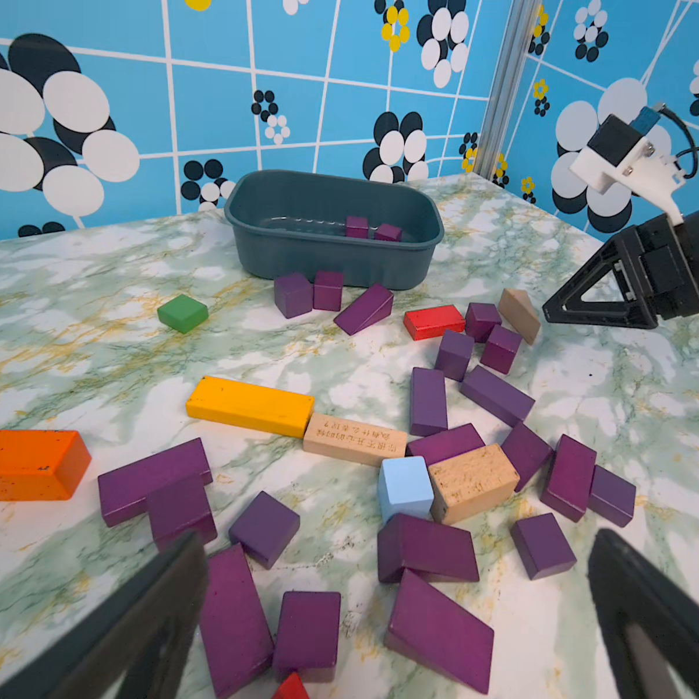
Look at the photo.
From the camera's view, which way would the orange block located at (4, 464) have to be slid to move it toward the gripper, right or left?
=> Right
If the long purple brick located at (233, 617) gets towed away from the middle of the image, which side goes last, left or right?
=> Right
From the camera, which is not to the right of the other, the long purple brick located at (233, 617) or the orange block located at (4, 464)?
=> The orange block
